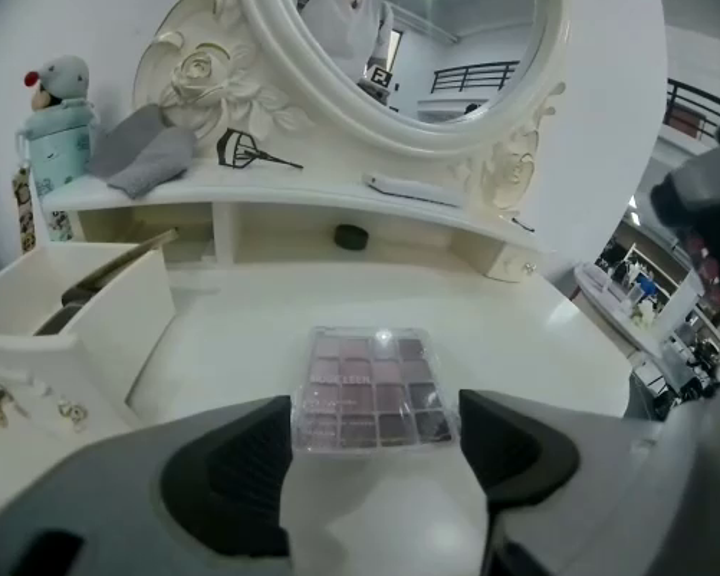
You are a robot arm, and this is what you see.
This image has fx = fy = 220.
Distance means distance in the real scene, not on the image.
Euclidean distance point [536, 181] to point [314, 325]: 55.0 centimeters
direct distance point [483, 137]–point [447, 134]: 7.9 centimeters
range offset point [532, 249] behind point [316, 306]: 11.2 centimeters
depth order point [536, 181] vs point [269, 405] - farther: point [536, 181]
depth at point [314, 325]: 17.9 centimeters
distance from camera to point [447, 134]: 27.1 centimeters
